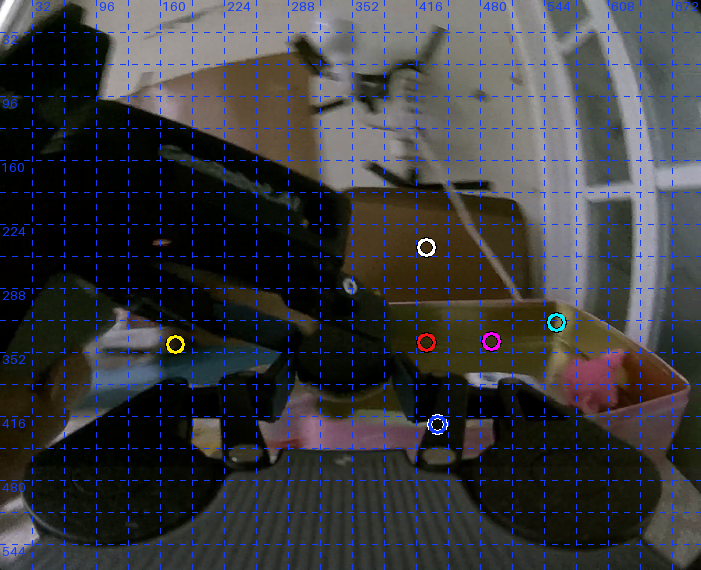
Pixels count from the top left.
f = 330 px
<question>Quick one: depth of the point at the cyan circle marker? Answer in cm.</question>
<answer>Roughly 41.0 cm.</answer>
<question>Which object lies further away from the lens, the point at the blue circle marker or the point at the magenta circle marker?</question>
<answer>The point at the magenta circle marker.</answer>
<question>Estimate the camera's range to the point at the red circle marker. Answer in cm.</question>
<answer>Roughly 45.6 cm.</answer>
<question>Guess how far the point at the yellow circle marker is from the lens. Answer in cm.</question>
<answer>Roughly 48.3 cm.</answer>
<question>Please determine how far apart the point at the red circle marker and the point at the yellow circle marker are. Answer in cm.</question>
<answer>Roughly 40.3 cm.</answer>
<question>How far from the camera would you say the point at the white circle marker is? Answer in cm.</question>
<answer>Roughly 50.4 cm.</answer>
